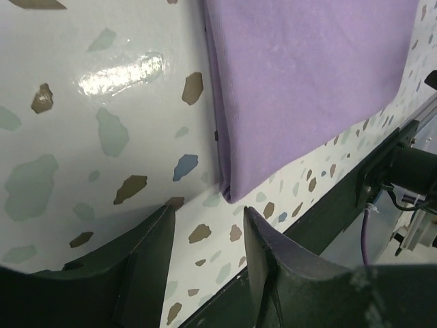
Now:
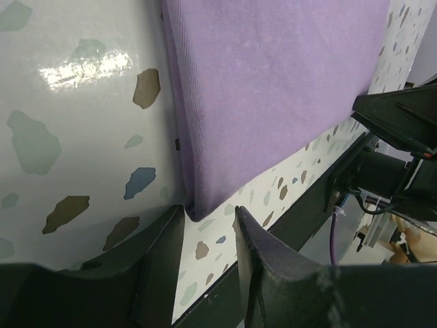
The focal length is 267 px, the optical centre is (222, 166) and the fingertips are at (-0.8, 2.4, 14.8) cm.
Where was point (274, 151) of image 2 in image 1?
[301, 142]
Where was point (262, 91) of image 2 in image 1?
[290, 88]
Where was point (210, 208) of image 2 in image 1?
[244, 192]
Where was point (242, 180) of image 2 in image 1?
[272, 168]
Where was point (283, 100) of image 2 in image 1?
[309, 96]
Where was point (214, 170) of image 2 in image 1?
[247, 158]
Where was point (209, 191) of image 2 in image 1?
[243, 177]
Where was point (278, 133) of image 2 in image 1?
[305, 126]
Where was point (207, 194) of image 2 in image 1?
[241, 179]
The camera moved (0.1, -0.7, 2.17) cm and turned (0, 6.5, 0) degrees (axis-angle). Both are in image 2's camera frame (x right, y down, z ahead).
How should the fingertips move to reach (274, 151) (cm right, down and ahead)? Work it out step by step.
In image 1: (301, 142)
Lens distortion: small
With the camera's turn undone = (301, 142) rotated by (0, -6.5, 0) degrees = (269, 143)
Parallax in y = 143 − 151 = -8 px, too small to triangulate
Estimated depth ≈ 18.0 cm
Right of the camera = (x − centre x) × depth ÷ focal length = (274 − 222) × 18.0 ÷ 267 = 3.5 cm
Down from the camera = (y − centre y) × depth ÷ focal length = (151 − 166) × 18.0 ÷ 267 = -1.0 cm
Offset = (right, down, depth) − fingertips = (3.5, -1.0, 18.0) − (-0.8, 2.4, 14.8) = (4.3, -3.4, 3.2) cm
Would the fingertips close on that exact spot? no
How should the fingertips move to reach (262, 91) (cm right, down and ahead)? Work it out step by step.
In image 1: (290, 88)
Lens distortion: small
With the camera's turn undone = (290, 88) rotated by (0, -6.5, 0) degrees = (259, 90)
Parallax in x = 259 − 262 = -3 px, too small to triangulate
Estimated depth ≈ 14.5 cm
Right of the camera = (x − centre x) × depth ÷ focal length = (262 − 222) × 14.5 ÷ 267 = 2.2 cm
Down from the camera = (y − centre y) × depth ÷ focal length = (91 − 166) × 14.5 ÷ 267 = -4.1 cm
Offset = (right, down, depth) − fingertips = (2.2, -4.1, 14.5) − (-0.8, 2.4, 14.8) = (3.0, -6.5, -0.3) cm
Would the fingertips close on that exact spot? no
